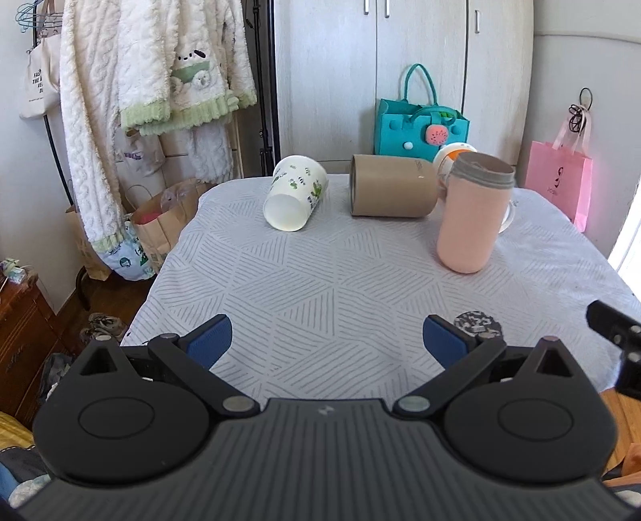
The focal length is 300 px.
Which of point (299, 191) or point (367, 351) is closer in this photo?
point (367, 351)

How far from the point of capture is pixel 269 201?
0.34 meters

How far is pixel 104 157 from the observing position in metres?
0.67

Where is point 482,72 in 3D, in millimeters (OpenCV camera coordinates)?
(651, -746, 928)

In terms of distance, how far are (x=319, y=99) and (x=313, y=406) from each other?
1.05 metres

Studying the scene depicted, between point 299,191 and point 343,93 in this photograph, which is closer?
point 299,191

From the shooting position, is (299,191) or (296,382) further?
(299,191)

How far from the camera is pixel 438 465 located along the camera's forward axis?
0.137ft

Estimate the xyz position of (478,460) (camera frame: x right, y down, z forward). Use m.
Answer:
(0.029, 0.039, 0.041)

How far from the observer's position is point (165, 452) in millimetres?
42

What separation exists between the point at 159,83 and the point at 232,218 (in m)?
0.40

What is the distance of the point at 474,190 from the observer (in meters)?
0.24

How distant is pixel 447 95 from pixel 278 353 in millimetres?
1131

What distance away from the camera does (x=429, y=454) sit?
45 millimetres

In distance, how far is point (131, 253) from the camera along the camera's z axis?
1006 mm

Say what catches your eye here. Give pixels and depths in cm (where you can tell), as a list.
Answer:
- grey patterned cloth (320, 280): 29.8 cm
- pink cup (473, 212): 25.6 cm
- white leaf-print cup (294, 192): 34.0 cm
- orange cup (454, 154)
- tan cup (390, 186): 35.2 cm

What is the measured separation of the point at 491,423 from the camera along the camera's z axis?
0.05 metres

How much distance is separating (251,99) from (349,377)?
2.972 ft
